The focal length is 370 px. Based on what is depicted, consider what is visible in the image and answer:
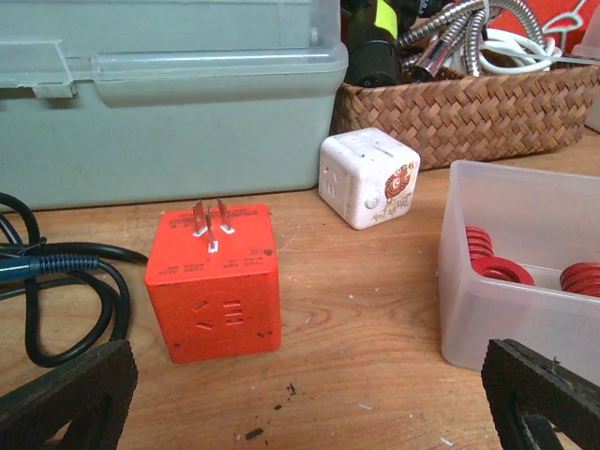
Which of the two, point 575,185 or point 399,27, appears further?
point 399,27

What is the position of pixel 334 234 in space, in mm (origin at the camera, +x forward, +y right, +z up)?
(281, 21, -4)

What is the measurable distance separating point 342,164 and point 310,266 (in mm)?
78

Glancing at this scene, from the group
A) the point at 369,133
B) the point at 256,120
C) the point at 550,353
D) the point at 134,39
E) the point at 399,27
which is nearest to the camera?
the point at 550,353

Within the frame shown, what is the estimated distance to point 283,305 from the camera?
22.6 cm

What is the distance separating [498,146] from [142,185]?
1.070 feet

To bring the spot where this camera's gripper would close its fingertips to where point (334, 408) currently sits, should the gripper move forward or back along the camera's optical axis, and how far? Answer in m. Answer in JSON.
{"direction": "forward", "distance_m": 0.080}

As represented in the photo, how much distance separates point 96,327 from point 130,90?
14.9cm

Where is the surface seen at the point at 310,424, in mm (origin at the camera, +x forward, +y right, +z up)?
(169, 2, -91)

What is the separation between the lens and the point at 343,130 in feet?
1.05

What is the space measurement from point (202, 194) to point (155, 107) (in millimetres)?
81

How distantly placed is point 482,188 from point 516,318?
0.332ft

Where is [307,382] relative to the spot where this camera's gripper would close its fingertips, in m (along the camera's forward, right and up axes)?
(0.090, 0.000, -0.044)

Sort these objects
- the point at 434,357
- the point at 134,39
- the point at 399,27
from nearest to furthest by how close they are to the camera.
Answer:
the point at 434,357 < the point at 134,39 < the point at 399,27

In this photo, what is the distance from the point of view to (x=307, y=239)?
0.28 m

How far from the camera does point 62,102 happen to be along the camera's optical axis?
0.771 feet

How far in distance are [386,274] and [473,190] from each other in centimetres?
7.7

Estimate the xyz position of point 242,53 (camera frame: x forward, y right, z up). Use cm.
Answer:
(23.8, -4.2, 11.5)

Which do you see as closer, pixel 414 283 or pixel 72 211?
pixel 414 283

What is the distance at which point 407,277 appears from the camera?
0.805ft

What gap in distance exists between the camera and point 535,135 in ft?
1.17

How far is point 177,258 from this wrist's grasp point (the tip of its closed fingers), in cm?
9.5

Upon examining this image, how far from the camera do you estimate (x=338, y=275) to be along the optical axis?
24.7 cm

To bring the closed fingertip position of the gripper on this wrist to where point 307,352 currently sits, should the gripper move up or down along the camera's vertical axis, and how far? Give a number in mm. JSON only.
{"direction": "down", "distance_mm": 33}

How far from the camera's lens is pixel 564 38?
0.50m

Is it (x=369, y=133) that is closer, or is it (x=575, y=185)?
(x=575, y=185)

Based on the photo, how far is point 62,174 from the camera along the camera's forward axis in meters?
0.27
